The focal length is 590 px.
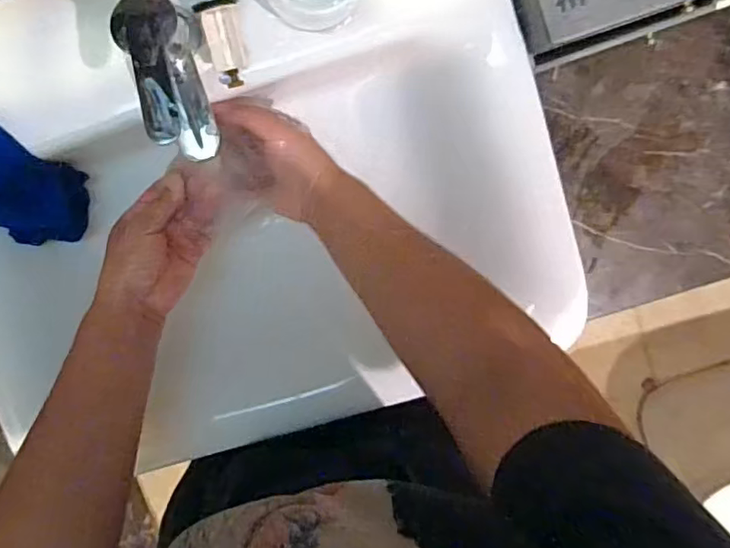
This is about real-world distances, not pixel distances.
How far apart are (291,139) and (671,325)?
3.755 ft

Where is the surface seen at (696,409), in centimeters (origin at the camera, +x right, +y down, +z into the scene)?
(67.8, 27.4, 137.0)

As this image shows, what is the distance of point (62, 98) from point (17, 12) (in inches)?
3.12

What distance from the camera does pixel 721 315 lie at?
1.323 m

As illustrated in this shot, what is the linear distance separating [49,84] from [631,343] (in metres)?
1.291

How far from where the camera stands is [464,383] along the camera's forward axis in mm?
397

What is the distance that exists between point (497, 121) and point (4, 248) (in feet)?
1.521

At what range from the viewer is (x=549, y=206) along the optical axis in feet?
1.730

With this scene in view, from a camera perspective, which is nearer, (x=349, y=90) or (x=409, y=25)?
(x=409, y=25)

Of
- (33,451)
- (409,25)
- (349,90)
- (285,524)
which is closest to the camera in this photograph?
(285,524)

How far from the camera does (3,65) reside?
44.2 cm

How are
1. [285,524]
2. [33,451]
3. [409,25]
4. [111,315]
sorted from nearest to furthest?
[285,524] → [33,451] → [111,315] → [409,25]

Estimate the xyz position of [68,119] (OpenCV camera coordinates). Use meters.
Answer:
(-0.251, -0.130, 0.458)

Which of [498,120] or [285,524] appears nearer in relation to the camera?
[285,524]

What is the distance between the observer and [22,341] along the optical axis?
527mm

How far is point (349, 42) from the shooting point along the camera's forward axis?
492 mm

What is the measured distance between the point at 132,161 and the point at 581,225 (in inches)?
17.95

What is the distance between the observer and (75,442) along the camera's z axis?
397 millimetres

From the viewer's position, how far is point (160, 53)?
35.7cm

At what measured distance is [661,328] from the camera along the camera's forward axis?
1.370 meters

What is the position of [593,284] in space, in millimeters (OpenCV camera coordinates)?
(225, 7, 633)

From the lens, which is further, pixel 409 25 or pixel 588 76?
pixel 588 76

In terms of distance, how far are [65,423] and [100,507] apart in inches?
2.41
